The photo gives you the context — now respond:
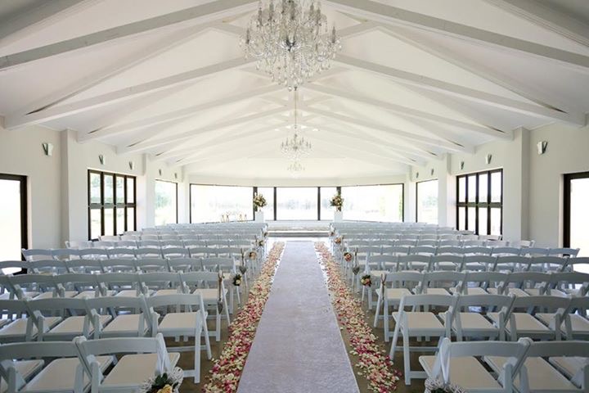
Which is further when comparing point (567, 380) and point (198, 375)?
point (198, 375)

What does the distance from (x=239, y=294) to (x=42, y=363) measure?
131 inches

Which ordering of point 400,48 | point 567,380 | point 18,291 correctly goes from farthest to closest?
point 400,48, point 18,291, point 567,380

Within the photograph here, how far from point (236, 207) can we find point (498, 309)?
15.7m

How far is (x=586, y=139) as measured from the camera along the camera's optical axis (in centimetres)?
618

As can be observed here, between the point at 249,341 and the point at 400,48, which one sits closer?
the point at 249,341

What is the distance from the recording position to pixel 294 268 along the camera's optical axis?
7.86m

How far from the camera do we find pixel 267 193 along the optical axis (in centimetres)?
1934

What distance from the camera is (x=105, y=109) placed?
7.81 meters

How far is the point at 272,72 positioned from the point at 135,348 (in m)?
3.81

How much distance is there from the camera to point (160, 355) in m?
2.03

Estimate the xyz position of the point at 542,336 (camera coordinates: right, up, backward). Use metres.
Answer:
(2.18, -1.22, -3.00)

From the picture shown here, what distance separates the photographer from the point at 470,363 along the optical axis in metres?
2.42

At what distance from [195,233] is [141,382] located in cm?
687

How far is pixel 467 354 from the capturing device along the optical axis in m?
1.93

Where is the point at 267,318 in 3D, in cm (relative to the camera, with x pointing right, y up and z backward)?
(-35, -163, -455)

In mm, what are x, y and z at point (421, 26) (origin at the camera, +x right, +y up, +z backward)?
(1642, 2191, -4414)

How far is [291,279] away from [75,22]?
5.38 meters

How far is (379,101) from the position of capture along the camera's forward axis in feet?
27.3

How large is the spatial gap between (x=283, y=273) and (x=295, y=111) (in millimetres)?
5480

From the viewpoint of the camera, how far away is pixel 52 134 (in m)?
7.73

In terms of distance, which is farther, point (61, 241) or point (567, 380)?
point (61, 241)

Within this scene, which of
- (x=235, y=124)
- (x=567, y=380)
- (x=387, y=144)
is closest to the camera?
(x=567, y=380)
